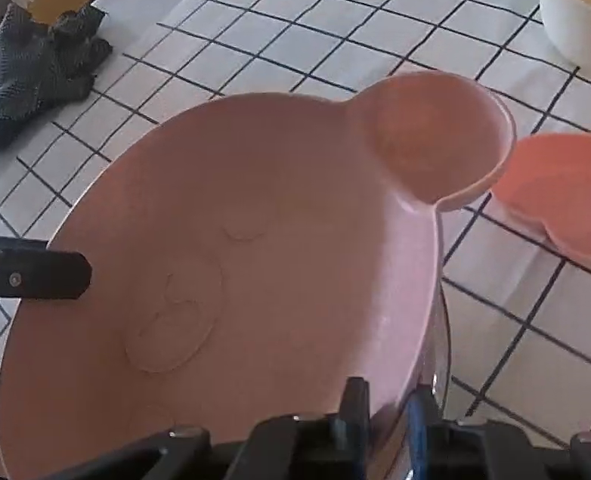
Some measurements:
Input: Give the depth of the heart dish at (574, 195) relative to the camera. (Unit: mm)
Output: 240 mm.
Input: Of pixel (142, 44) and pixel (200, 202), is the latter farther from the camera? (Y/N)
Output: N.
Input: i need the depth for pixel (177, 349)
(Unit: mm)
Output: 196 mm.
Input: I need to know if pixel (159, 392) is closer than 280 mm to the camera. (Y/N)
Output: Y.
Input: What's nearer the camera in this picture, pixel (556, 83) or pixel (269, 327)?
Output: Pixel (269, 327).
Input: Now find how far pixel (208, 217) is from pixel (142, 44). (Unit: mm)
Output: 277 mm.
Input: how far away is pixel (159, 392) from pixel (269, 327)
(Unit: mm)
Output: 47 mm.
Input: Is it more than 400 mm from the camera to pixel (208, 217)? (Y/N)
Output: N.
